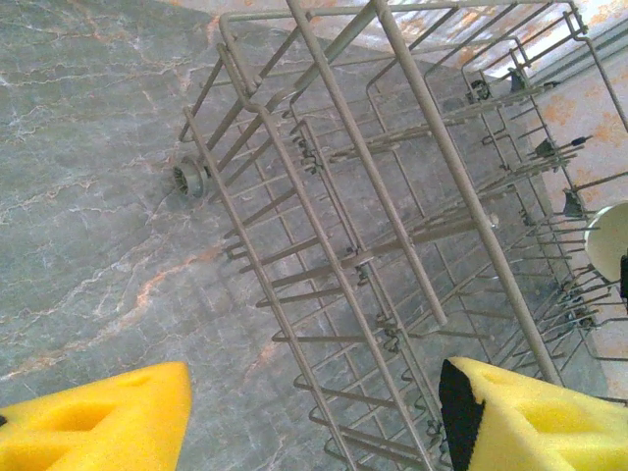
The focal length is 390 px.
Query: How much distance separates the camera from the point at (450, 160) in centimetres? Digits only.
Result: 13.2
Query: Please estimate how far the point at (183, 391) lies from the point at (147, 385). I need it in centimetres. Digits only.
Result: 1.6
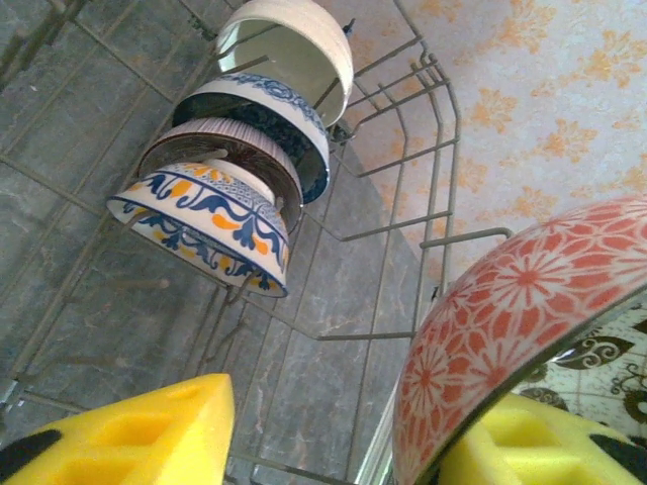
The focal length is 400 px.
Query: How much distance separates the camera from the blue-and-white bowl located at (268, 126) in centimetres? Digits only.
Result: 26.0
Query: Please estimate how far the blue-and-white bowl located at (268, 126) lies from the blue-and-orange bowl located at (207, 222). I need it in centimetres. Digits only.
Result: 9.2
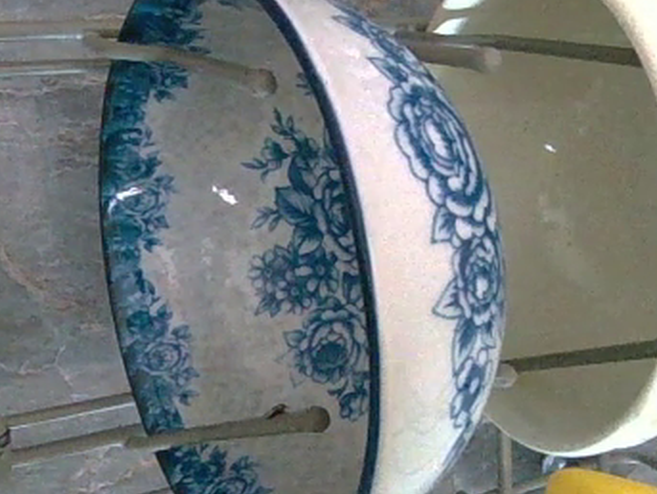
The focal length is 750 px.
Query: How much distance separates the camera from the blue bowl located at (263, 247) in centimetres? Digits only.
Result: 18.8
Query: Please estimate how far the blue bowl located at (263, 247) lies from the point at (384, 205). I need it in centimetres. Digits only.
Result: 9.3
